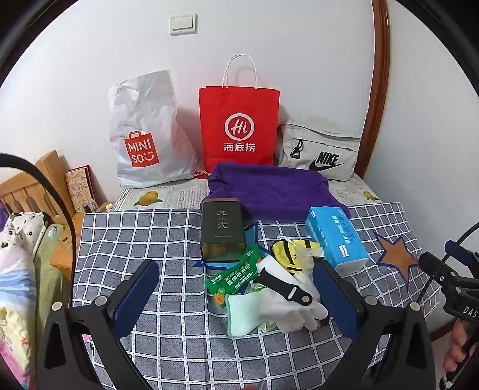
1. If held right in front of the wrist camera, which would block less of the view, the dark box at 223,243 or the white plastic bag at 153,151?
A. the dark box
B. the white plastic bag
A
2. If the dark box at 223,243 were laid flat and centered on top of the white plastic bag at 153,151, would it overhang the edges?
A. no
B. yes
A
